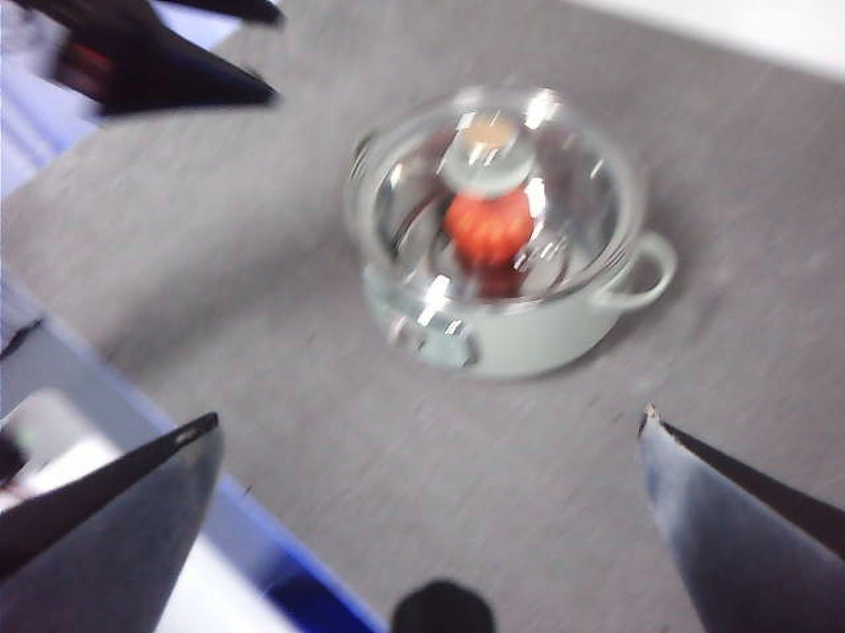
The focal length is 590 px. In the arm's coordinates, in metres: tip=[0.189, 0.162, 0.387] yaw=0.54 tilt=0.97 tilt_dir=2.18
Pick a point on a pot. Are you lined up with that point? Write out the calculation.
Pot: at (528, 346)
Spot straight below the gripper: (475, 630)
Error right in the image ≈ 0.049 m
Error up in the image ≈ 0.190 m
Image right, in the arm's axes = (cos(yaw), sin(yaw)) = (cos(0.54), sin(0.54)) = (0.858, 0.514)
Image up, in the arm's axes = (-sin(yaw), cos(yaw)) = (-0.514, 0.858)
Move = error right · image right + error up · image up = 0.049 · (0.858, 0.514) + 0.190 · (-0.514, 0.858) = (-0.056, 0.188) m
New position = tip + move = (0.189, 0.162) + (-0.056, 0.188) = (0.133, 0.350) m
Distance to move = √((-0.056)² + 0.188²) = 0.196 m
Lined up (within 0.02 m)? 0.196 ≥ 0.02, so no
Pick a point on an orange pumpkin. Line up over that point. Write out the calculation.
Orange pumpkin: at (489, 228)
Spot straight below the gripper: (475, 630)
Error right in the image ≈ 0.022 m
Error up in the image ≈ 0.293 m
Image right, in the arm's axes = (cos(yaw), sin(yaw)) = (cos(0.54), sin(0.54)) = (0.858, 0.514)
Image up, in the arm's axes = (-sin(yaw), cos(yaw)) = (-0.514, 0.858)
Move = error right · image right + error up · image up = 0.022 · (0.858, 0.514) + 0.293 · (-0.514, 0.858) = (-0.132, 0.263) m
New position = tip + move = (0.189, 0.162) + (-0.132, 0.263) = (0.057, 0.425) m
Distance to move = √((-0.132)² + 0.263²) = 0.294 m
Lined up already (within 0.02 m)? 0.294 ≥ 0.02, so no
